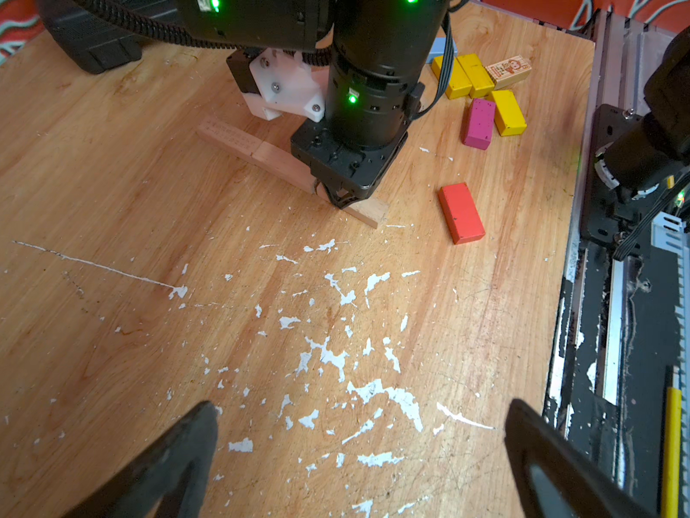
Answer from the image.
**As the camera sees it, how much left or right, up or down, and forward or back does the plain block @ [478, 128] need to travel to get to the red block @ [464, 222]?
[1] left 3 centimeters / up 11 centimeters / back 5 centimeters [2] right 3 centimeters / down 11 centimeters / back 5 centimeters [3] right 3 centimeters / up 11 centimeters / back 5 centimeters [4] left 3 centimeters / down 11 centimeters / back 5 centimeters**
4

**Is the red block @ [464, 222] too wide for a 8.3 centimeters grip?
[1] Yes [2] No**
2

